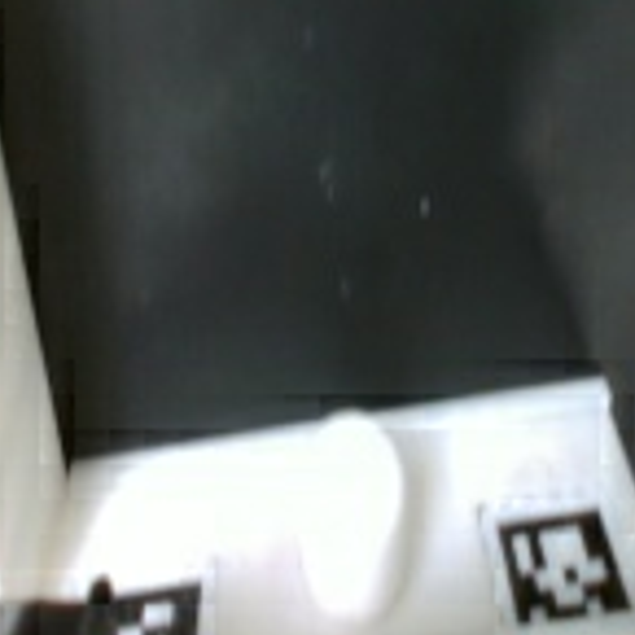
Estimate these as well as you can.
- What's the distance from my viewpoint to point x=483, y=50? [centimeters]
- The distance between the lens and point x=483, y=50 is 12.2cm.
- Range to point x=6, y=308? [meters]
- Seen from the camera, point x=6, y=308 lies at a depth of 0.124m.
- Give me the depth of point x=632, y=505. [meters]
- The estimated depth of point x=632, y=505 from the camera is 0.134m.
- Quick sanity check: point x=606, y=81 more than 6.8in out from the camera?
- nope
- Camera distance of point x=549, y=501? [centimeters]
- In camera coordinates, point x=549, y=501 has a depth of 13.6cm.
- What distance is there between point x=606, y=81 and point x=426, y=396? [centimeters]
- Point x=426, y=396 lies at a distance from point x=606, y=81 of about 5.0cm.
